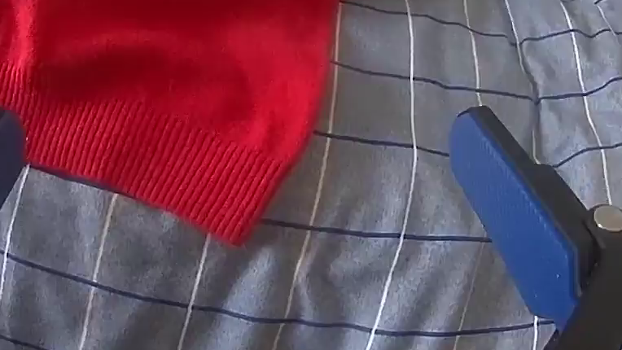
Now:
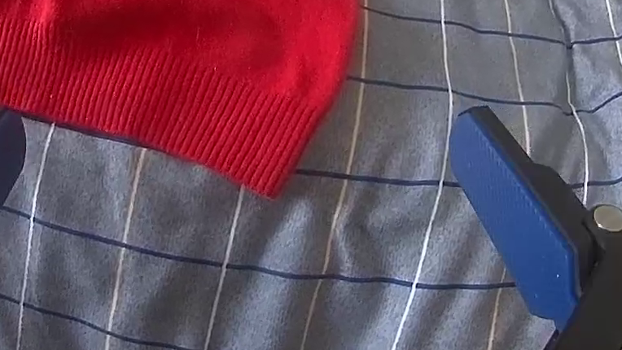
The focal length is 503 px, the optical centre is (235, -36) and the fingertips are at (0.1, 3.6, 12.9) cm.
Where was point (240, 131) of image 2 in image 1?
[208, 182]
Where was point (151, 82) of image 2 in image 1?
[124, 131]
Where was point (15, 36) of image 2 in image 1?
out of view
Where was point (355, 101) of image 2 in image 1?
[321, 156]
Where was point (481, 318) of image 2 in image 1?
out of view
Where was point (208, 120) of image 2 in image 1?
[178, 170]
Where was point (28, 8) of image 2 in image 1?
[7, 51]
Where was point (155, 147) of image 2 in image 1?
[126, 193]
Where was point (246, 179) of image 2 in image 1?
[212, 227]
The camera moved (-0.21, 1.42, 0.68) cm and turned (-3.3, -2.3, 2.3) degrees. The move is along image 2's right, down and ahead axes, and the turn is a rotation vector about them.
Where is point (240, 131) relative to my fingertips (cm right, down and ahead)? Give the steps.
In image 1: (208, 182)
Lens distortion: too large to triangulate
Depth ~ 22.3 cm
Right of the camera ~ 0.2 cm
Down from the camera ~ 7.7 cm
Offset = (right, down, depth) - fingertips = (0.2, 7.7, 22.3) - (0.1, 3.6, 12.9) = (0.1, 4.1, 9.4) cm
Between the fingers? no
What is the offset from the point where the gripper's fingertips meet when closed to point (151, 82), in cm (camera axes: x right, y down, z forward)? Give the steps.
In image 1: (124, 131)
Lens distortion: too large to triangulate
Depth ~ 23.8 cm
Right of the camera ~ -4.1 cm
Down from the camera ~ 5.7 cm
Offset = (right, down, depth) - fingertips = (-4.1, 5.7, 23.8) - (0.1, 3.6, 12.9) = (-4.2, 2.1, 10.9) cm
Between the fingers? no
